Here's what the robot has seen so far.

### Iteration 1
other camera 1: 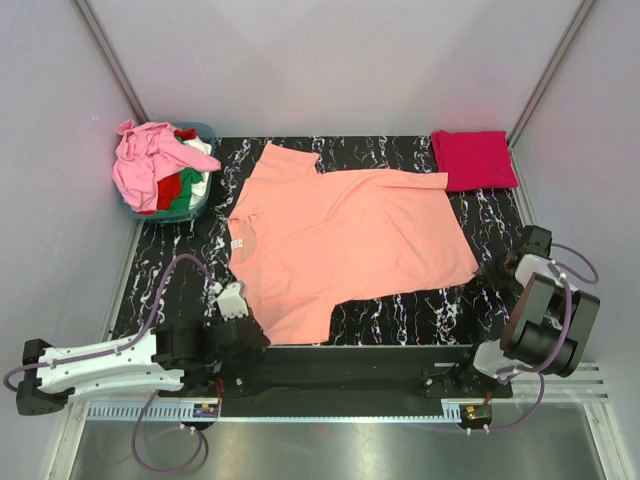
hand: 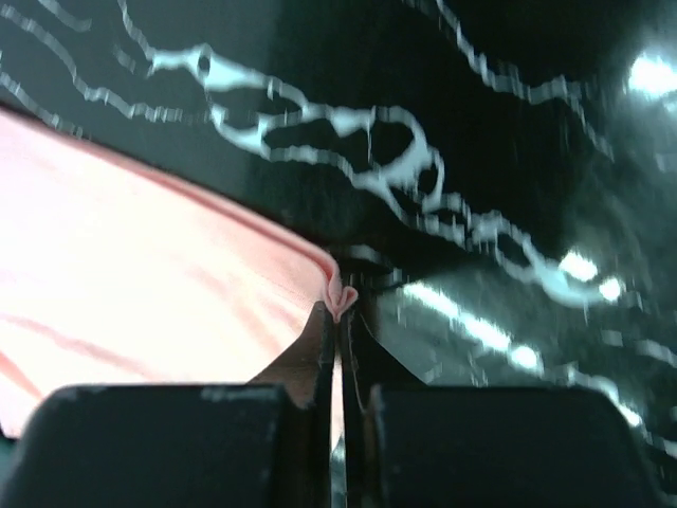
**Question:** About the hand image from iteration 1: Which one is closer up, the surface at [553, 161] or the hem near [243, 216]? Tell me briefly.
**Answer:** That's the surface at [553, 161].

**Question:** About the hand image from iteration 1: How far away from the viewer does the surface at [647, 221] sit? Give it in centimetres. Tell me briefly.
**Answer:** About 9.8 cm.


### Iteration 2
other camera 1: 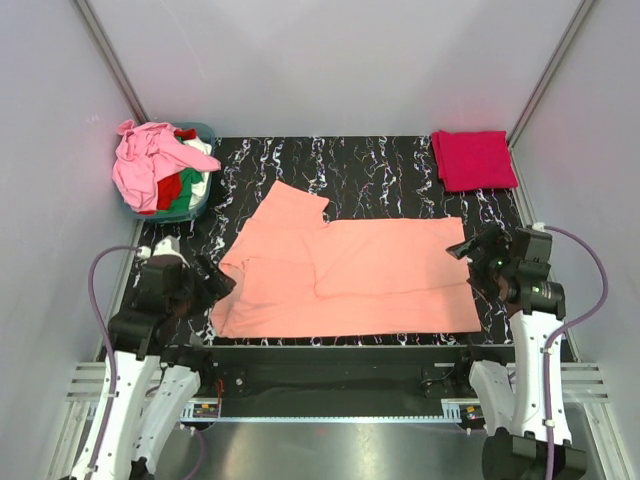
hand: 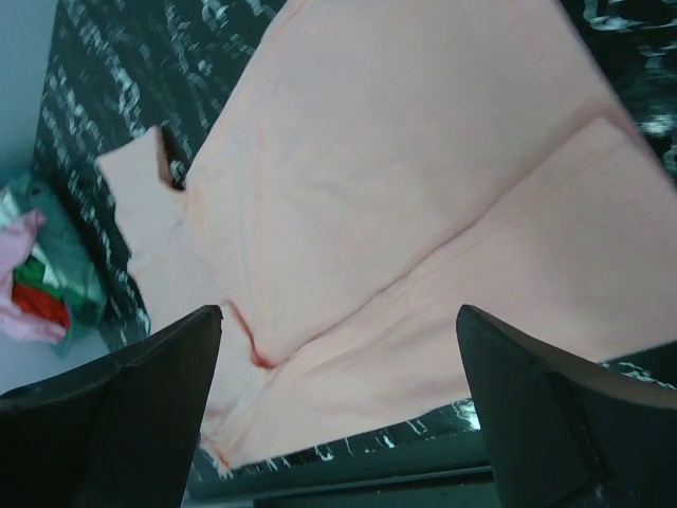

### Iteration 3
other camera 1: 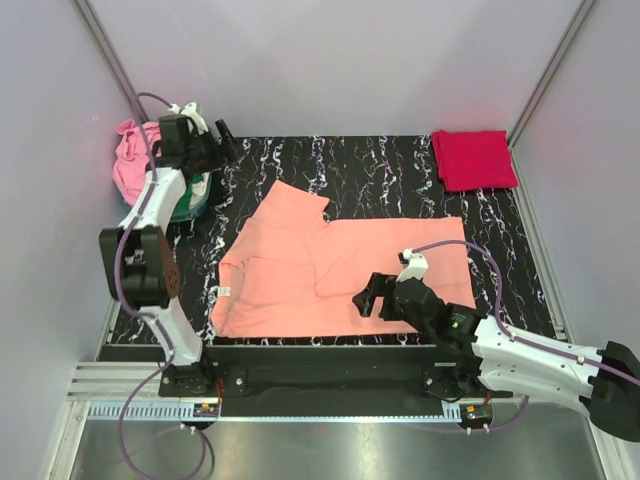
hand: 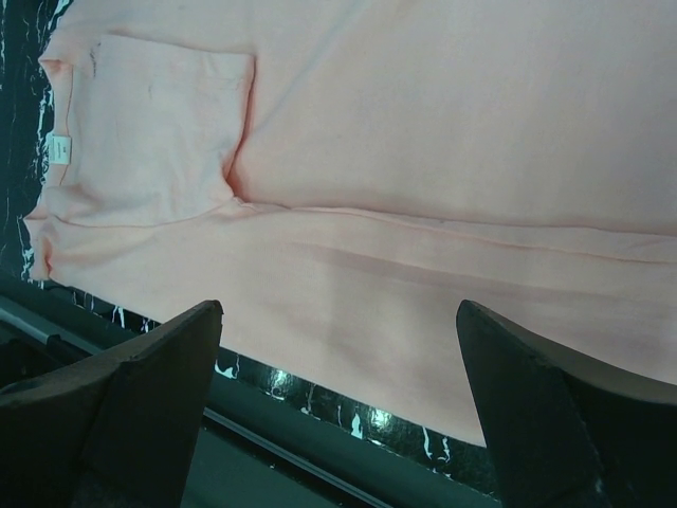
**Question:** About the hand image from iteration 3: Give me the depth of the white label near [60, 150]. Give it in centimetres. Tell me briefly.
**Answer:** Somewhere near 38.0 cm.

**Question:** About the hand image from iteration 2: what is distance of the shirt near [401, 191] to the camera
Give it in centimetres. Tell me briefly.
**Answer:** Maybe 30.6 cm.

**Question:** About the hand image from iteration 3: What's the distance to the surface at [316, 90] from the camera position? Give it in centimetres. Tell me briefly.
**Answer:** The surface at [316, 90] sits about 24.5 cm away.

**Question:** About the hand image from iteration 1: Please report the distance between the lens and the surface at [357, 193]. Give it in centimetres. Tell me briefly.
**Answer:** The camera is 12.8 cm from the surface at [357, 193].

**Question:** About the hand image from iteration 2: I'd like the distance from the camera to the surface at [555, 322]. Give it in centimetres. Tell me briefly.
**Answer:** About 26.3 cm.

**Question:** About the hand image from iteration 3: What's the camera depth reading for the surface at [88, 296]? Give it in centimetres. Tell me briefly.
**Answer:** I'd estimate 36.8 cm.

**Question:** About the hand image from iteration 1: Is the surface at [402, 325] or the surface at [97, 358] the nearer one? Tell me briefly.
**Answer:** the surface at [402, 325]

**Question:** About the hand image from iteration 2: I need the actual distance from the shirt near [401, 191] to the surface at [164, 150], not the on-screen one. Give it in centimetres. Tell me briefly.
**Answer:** Roughly 33.1 cm in a straight line.

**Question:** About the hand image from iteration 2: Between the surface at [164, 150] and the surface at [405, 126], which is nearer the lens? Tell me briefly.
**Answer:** The surface at [405, 126] is closer to the camera.

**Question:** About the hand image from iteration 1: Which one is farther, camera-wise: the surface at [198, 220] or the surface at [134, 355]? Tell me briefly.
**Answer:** The surface at [134, 355] is the more distant one.

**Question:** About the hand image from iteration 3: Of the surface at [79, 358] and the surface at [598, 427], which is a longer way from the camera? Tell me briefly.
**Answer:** The surface at [79, 358] is the more distant one.

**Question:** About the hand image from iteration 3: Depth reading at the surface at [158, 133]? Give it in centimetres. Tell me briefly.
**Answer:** Somewhere near 31.4 cm.

